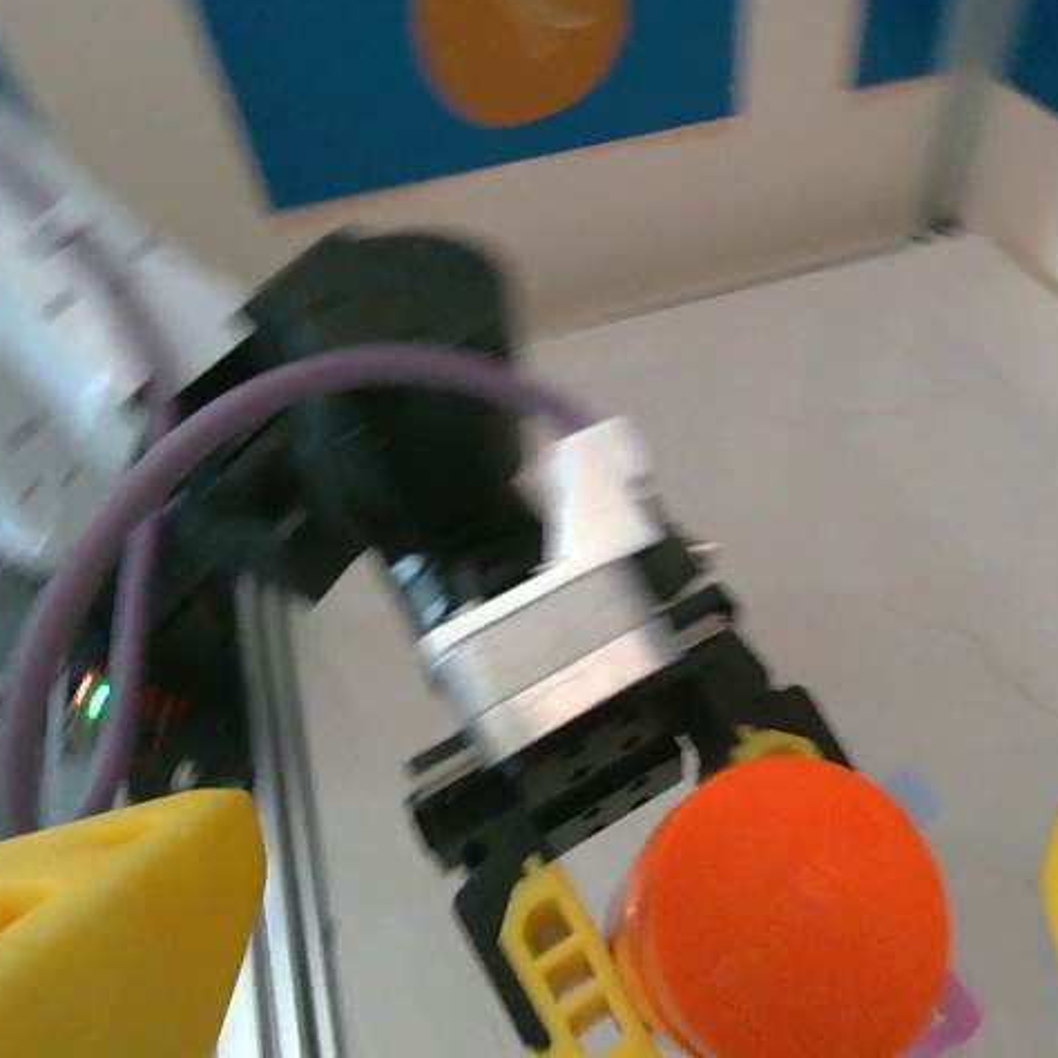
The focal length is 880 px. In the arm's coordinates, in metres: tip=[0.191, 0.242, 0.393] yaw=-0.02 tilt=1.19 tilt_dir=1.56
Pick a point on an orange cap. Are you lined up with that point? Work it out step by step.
Orange cap: pixel (782, 925)
Where the gripper would land if lowered straight down: (657, 967)
Gap right in the image ≈ 0.019 m
Gap up in the image ≈ 0.006 m
Image right, in the arm's axes = (cos(yaw), sin(yaw)) = (cos(-0.02), sin(-0.02)) = (1.000, -0.020)
Image up, in the arm's axes = (-sin(yaw), cos(yaw)) = (0.020, 1.000)
Move = gap right × image right + gap up × image up = 0.019 × (1.000, -0.020) + 0.006 × (0.020, 1.000) = (0.019, 0.006) m
Target = tip + move = (0.191, 0.242) + (0.019, 0.006) = (0.210, 0.248) m
Distance to move = √(0.019² + 0.006²) = 0.01992 m
Lined up (within 0.02 m)? 0.01992 < 0.02, so yes
